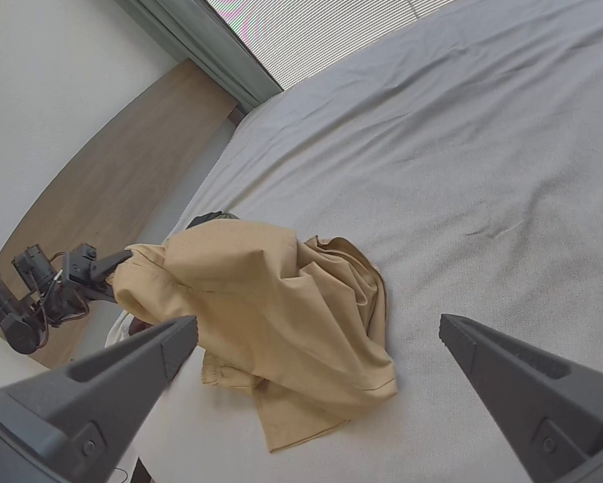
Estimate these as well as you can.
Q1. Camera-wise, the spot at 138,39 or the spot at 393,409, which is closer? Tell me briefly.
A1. The closer one is the spot at 393,409.

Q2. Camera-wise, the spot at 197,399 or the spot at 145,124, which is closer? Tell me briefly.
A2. The closer one is the spot at 197,399.

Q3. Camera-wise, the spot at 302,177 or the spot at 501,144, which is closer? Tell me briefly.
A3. The closer one is the spot at 501,144.

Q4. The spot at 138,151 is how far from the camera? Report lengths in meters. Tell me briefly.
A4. I'd say 0.97 m.

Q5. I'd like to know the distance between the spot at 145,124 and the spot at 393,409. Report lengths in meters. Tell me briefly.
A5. Straight line: 1.29 m.

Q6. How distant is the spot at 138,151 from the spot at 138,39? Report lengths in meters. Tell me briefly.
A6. Around 0.70 m.

